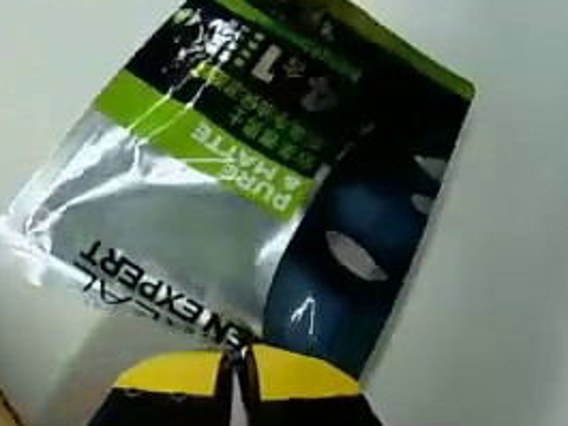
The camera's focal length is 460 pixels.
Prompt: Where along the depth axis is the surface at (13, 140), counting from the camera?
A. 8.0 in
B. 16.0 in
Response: A

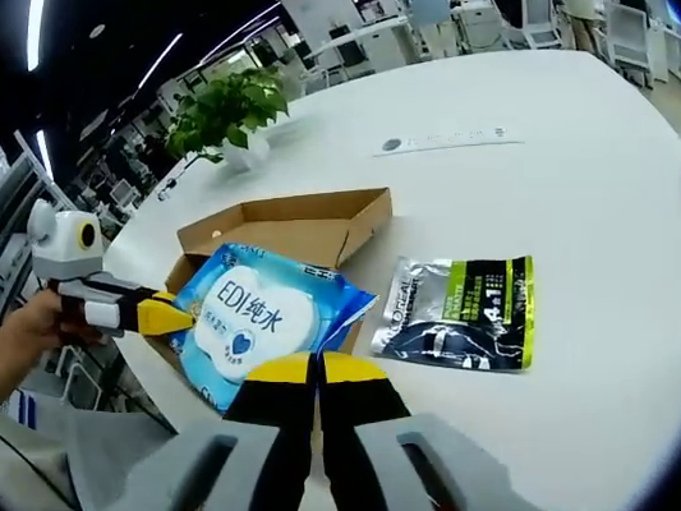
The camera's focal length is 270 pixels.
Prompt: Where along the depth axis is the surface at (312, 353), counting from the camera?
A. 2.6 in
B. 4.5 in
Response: B

